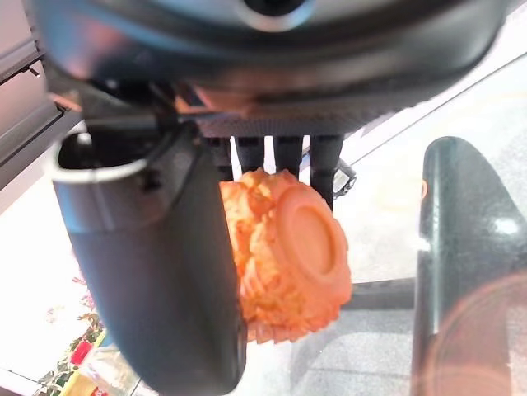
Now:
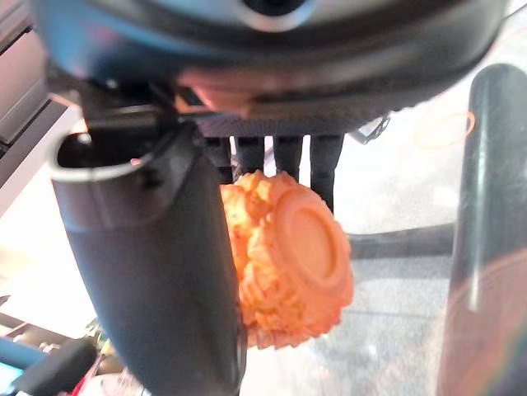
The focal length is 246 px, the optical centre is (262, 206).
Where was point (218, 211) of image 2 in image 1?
on the gripper
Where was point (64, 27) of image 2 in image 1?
on the gripper
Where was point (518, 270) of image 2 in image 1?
[471, 335]
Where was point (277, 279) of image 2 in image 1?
moved
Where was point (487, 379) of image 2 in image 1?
out of view
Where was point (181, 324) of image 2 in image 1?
on the gripper
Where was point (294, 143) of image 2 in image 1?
on the gripper
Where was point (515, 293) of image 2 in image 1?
[470, 358]
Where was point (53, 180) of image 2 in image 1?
on the gripper
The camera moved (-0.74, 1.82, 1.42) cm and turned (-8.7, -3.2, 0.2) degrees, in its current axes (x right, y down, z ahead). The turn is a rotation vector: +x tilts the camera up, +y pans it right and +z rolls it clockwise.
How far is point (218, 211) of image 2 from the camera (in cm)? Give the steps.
In image 1: it moves with the camera, so can't triangulate
Depth ≈ 6.0 cm
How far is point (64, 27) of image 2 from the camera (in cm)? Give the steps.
In image 1: it moves with the camera, so can't triangulate
Depth ≈ 3.8 cm
